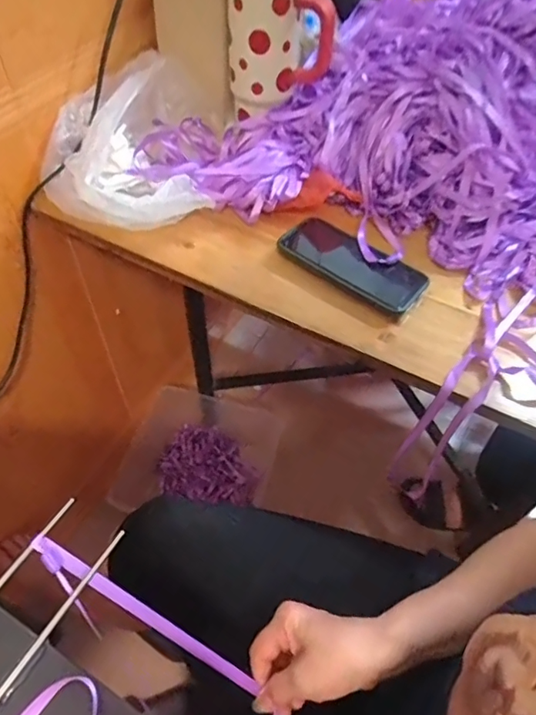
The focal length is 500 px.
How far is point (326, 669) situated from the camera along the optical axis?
1.254ft

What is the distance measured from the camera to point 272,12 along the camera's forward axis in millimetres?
553

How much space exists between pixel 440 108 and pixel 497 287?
214 millimetres

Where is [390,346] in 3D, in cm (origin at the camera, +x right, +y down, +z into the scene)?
(12.4, -1.1, 50.4)

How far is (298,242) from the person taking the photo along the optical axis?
604 mm

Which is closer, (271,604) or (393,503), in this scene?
(271,604)

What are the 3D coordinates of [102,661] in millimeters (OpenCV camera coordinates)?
(-190, 350, 575)

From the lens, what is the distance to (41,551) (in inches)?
13.86

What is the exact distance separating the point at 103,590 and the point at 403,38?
0.69 metres

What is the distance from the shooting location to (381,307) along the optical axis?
52.4 cm

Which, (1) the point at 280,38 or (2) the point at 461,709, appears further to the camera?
(1) the point at 280,38

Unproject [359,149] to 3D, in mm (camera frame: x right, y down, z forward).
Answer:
(112, -255, 613)

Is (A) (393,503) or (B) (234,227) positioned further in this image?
(A) (393,503)

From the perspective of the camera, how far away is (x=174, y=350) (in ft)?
3.77

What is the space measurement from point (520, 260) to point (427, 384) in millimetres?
207

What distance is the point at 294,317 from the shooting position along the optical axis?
0.52 m

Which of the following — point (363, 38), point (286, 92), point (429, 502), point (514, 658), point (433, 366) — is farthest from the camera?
point (429, 502)

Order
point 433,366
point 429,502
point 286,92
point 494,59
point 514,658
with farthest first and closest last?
point 429,502, point 286,92, point 494,59, point 433,366, point 514,658

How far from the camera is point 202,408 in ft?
4.06

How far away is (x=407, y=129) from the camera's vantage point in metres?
0.59

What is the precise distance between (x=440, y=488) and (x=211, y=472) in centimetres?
53.7

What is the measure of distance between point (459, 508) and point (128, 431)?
77.0cm

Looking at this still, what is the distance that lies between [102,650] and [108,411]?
53.7 centimetres
